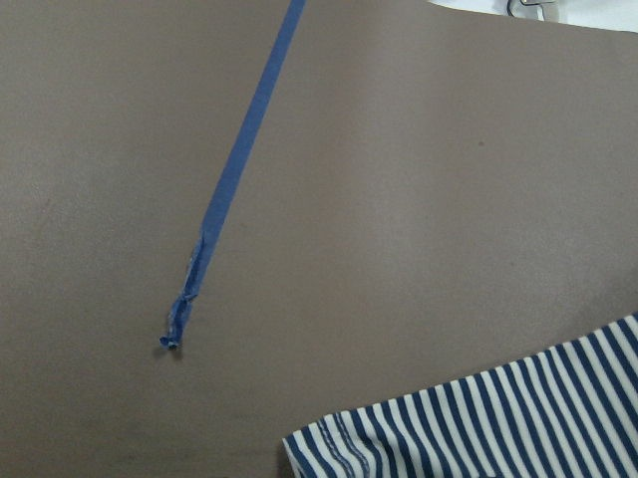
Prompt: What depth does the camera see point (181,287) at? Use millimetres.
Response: 200

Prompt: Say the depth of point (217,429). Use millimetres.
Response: 170

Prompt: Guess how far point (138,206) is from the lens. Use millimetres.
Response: 221

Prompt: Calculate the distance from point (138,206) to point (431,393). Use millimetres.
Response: 156

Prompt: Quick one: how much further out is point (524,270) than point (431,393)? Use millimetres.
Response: 29

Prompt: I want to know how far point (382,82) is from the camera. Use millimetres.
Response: 267

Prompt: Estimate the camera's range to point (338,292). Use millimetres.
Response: 199

